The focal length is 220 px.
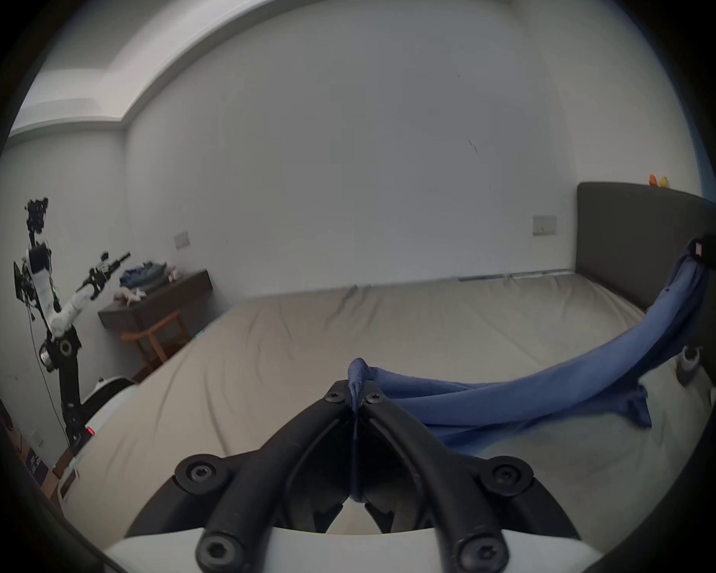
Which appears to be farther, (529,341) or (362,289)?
(362,289)

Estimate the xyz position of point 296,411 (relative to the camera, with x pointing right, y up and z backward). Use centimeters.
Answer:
(-13.8, -28.0, -42.9)

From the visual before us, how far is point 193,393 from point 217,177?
1.107 meters

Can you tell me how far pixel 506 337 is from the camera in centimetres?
53.6

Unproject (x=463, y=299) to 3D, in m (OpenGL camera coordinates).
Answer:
(0.415, -0.052, -0.801)

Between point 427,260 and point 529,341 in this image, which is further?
point 427,260

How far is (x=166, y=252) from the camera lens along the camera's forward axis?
3.980 feet

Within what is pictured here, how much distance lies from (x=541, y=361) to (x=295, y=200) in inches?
45.07

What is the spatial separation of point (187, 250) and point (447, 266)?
1607 mm

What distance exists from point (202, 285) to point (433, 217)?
1401 mm

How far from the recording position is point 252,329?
0.831m

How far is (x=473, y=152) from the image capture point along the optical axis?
0.788 metres

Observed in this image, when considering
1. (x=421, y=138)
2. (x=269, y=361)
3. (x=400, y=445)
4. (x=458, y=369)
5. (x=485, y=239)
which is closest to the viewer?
(x=400, y=445)

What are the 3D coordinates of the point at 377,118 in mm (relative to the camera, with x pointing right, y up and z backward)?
(91, 760, -798)

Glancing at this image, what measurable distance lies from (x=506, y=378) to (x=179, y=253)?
72.77 inches

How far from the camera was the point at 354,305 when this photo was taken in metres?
0.912

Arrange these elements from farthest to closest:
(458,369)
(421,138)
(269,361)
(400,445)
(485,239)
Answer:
(485,239) > (421,138) > (269,361) > (458,369) > (400,445)

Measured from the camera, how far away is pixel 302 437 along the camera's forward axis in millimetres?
63

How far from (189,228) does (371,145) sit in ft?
3.984

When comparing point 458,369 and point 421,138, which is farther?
point 421,138

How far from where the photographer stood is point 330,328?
761 mm

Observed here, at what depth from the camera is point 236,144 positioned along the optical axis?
901 millimetres

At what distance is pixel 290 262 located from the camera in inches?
43.91
